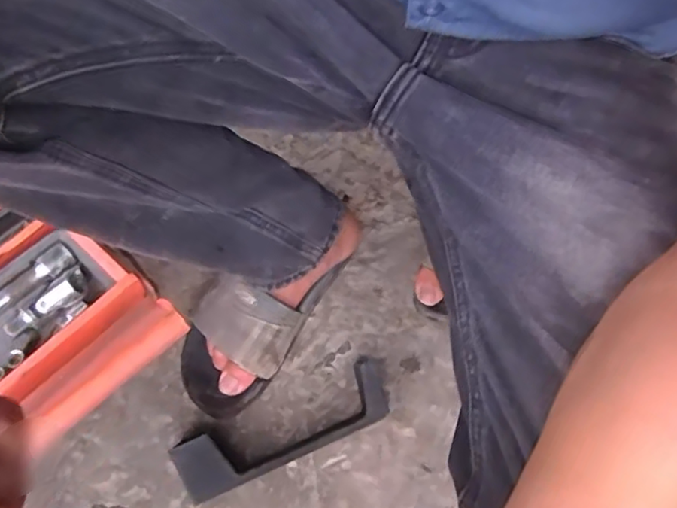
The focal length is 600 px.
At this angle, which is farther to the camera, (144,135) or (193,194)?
(193,194)

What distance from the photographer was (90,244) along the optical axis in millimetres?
499

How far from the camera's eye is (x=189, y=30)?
35.7 centimetres

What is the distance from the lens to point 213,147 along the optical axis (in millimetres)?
461

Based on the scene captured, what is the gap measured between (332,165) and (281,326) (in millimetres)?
256

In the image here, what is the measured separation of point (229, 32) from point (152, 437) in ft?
1.382

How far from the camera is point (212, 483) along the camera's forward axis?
0.556 meters

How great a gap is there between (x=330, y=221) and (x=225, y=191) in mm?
147

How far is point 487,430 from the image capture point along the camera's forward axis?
0.350m

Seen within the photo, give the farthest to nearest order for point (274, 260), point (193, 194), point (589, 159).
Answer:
point (274, 260) → point (193, 194) → point (589, 159)

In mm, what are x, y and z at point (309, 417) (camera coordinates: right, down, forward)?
(-29, 163, 619)

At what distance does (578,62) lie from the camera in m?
0.389

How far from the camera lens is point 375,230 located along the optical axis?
2.374 ft

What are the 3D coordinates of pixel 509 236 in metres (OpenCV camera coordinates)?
(0.102, -0.011, 0.362)

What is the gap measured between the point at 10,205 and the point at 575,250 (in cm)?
35.2

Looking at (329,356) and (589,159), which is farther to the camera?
(329,356)

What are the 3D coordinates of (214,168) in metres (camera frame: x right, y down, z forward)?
(-0.097, -0.066, 0.466)

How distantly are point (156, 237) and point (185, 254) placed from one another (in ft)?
0.097

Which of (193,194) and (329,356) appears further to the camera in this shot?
(329,356)

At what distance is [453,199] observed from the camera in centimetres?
38.0

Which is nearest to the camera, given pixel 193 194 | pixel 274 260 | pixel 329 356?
pixel 193 194

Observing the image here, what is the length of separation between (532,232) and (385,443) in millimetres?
324

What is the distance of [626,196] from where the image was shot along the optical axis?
0.350m
